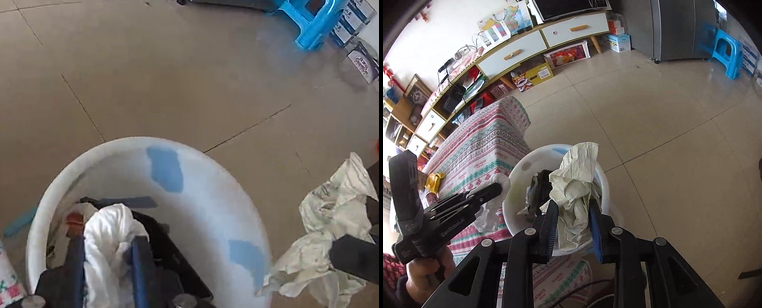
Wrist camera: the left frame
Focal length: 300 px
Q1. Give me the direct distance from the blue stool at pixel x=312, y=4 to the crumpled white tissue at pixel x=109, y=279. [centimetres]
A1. Around 214.2 centimetres, point to point.

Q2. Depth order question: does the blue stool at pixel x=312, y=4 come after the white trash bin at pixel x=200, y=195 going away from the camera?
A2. Yes

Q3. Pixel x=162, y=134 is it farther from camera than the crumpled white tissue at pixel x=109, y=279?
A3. Yes

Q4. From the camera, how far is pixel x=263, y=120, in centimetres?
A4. 95.6 centimetres, roughly.

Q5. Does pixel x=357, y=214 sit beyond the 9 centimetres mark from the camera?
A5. Yes

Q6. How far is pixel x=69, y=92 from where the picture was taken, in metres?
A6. About 0.605 metres.

